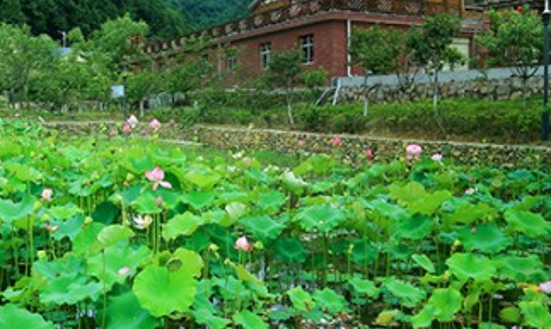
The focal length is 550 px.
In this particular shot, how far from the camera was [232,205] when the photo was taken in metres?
2.95

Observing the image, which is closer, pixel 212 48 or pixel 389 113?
pixel 389 113

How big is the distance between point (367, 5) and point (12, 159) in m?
15.2

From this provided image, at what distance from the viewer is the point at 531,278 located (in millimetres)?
3106

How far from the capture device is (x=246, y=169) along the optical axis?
4.70 metres

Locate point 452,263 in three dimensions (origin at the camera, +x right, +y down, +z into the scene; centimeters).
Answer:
(79, 44, 276)

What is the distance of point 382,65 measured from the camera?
1383cm

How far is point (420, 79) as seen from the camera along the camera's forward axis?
50.1 feet

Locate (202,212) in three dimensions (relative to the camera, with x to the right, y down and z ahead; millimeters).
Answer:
(-441, 278, 3260)

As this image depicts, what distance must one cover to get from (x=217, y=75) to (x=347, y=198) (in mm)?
16047

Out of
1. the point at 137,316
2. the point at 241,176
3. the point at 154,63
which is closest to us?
the point at 137,316

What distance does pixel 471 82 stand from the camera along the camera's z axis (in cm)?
1387

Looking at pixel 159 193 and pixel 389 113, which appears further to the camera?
pixel 389 113

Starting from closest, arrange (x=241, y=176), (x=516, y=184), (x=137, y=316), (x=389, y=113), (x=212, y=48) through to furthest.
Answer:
(x=137, y=316)
(x=241, y=176)
(x=516, y=184)
(x=389, y=113)
(x=212, y=48)

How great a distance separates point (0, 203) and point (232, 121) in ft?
45.9

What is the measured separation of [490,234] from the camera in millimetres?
3409

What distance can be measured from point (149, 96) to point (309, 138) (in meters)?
11.6

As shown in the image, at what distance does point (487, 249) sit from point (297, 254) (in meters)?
1.03

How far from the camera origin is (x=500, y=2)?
16841mm

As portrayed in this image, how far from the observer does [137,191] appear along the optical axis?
3.19m

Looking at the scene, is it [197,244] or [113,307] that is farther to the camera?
[197,244]

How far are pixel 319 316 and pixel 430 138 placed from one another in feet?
28.1

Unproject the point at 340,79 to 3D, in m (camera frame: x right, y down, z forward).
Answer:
(1.90, -2.62, 17.07)
